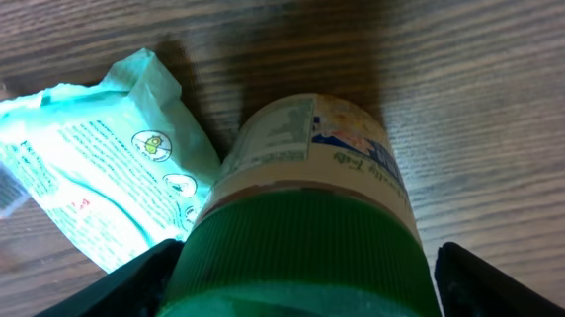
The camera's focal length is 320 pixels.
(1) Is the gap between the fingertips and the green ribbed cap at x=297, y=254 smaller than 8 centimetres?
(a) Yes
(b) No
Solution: (a)
